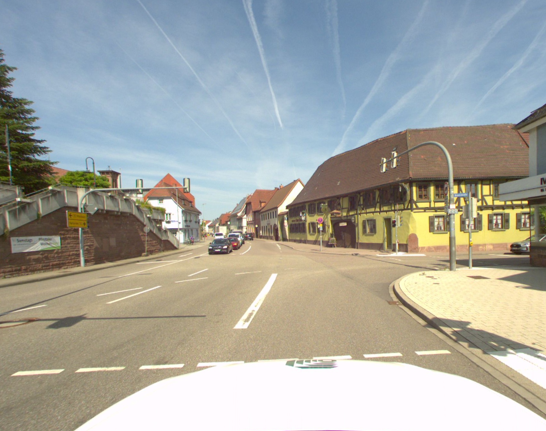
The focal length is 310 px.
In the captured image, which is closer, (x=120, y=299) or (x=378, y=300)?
(x=378, y=300)

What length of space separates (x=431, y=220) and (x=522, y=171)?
44.4 feet

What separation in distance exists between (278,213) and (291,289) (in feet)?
157

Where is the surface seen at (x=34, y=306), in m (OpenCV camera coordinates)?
(-5.88, 2.28, 8.36)

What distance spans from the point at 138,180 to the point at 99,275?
7.48m

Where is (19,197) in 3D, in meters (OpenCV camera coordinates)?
(-15.66, -0.99, 21.65)

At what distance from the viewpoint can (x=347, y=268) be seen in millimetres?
15883

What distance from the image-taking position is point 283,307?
7178mm

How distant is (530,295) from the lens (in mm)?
6609

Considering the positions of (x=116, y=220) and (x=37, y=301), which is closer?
(x=37, y=301)

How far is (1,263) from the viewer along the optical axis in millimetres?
16744

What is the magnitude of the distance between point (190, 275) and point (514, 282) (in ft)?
41.1

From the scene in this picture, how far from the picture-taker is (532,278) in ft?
29.9

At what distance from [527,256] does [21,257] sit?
998 inches

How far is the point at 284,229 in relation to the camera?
2275 inches

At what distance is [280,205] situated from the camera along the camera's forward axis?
190 feet

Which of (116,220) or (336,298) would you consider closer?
(336,298)

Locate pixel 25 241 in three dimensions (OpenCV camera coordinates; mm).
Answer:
(-13074, 1472, 18279)

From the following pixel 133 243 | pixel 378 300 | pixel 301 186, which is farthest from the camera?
pixel 301 186

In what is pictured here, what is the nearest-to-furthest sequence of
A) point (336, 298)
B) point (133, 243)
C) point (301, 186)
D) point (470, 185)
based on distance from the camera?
point (336, 298) → point (470, 185) → point (133, 243) → point (301, 186)

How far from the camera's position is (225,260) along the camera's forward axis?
24083mm

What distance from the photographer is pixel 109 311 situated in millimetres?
7336

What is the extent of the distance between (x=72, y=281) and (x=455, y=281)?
1602 centimetres
